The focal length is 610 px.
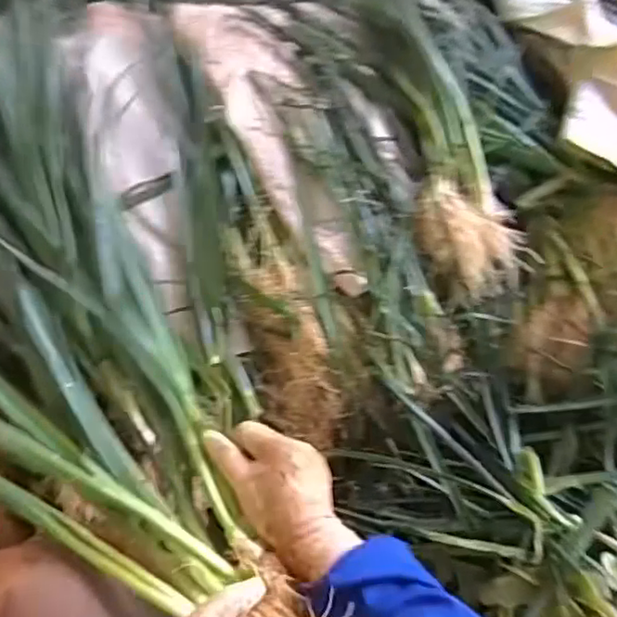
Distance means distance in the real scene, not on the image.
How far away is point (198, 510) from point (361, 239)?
1.147ft

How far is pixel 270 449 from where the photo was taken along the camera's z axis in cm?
49.5

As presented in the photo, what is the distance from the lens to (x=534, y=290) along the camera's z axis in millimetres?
733

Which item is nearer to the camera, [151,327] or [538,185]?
[151,327]

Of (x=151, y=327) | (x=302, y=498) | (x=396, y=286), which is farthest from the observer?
(x=396, y=286)

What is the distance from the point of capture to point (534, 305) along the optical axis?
734mm

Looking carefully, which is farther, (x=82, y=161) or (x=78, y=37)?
(x=78, y=37)

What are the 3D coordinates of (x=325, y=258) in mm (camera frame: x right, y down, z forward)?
(19, -56, 689)

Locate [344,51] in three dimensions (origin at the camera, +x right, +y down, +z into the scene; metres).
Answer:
(0.050, -0.356, 0.866)

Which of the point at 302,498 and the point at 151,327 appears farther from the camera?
the point at 151,327

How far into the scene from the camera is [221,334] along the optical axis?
65.0 cm

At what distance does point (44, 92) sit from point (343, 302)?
0.44 meters

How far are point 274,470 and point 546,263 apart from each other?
0.44 meters

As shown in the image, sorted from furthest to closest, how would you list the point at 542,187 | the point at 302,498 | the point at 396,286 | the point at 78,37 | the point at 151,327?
the point at 78,37 > the point at 542,187 > the point at 396,286 > the point at 151,327 > the point at 302,498

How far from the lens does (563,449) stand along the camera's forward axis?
687mm

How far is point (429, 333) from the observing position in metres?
0.68

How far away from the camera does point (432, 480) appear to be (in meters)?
0.65

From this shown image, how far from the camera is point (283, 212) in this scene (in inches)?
27.56

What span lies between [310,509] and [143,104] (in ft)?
1.87

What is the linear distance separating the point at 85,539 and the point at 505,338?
489mm

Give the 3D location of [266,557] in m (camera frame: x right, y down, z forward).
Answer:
(-0.032, 0.189, 0.459)

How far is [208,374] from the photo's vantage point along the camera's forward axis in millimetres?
630

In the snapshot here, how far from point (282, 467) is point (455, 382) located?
0.941ft
